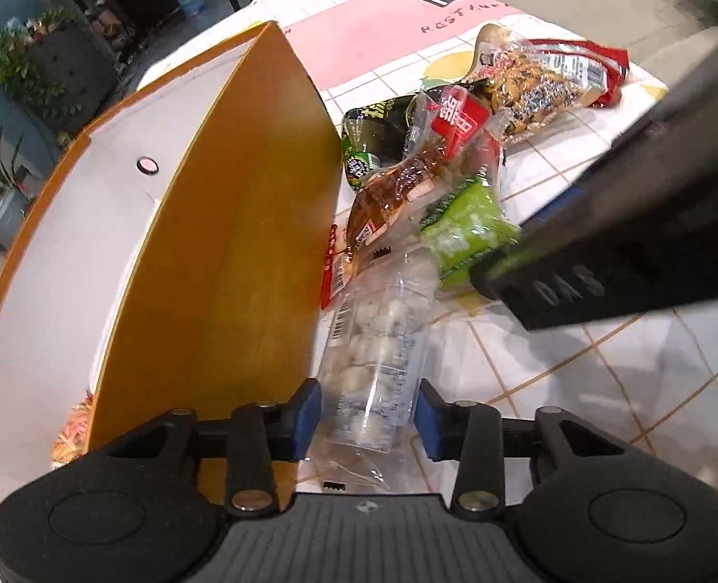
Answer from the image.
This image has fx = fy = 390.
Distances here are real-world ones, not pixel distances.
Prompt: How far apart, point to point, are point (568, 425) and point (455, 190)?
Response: About 11.3 centimeters.

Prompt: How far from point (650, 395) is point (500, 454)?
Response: About 11.6 centimeters.

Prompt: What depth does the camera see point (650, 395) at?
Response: About 13.2 centimeters.

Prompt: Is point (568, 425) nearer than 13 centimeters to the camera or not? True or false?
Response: True.

